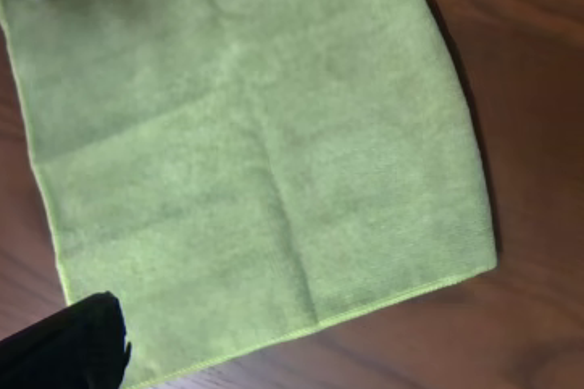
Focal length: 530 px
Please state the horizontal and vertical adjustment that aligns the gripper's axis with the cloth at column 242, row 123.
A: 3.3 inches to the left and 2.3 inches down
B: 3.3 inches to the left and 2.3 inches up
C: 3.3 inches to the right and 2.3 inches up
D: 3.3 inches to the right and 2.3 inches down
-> A
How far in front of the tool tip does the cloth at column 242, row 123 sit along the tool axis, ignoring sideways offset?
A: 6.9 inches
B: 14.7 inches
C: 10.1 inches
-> C
